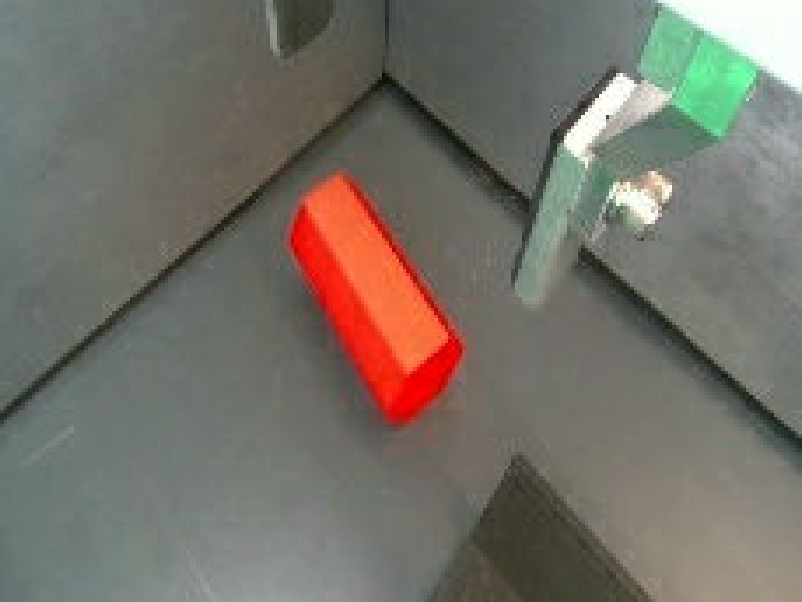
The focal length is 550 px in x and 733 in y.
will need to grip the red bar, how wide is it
4.7 cm
